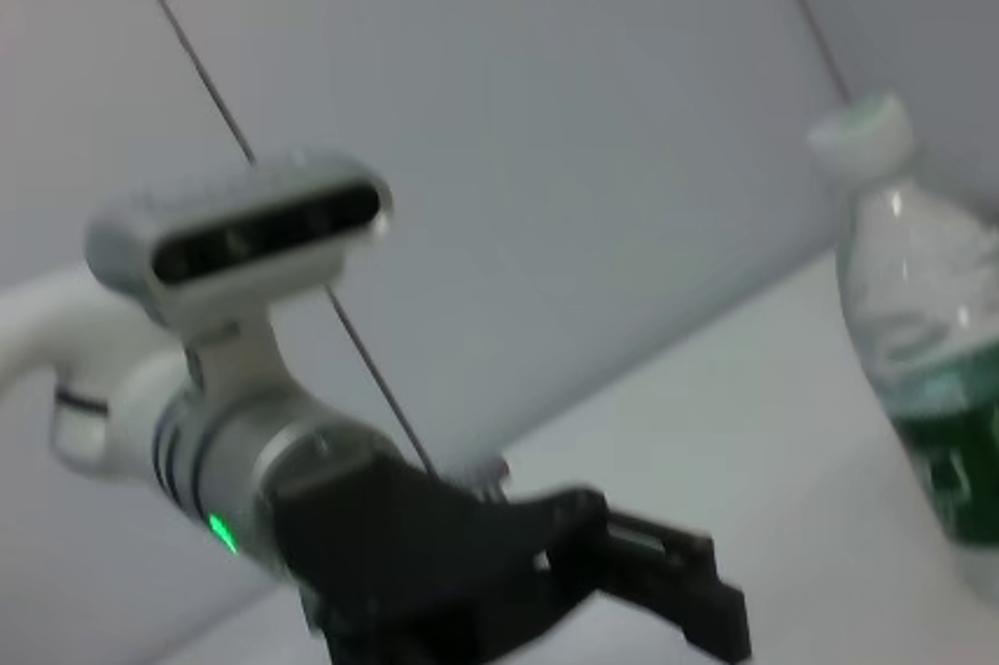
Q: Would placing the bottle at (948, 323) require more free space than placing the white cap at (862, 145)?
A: Yes
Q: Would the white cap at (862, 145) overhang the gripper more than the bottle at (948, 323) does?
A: No
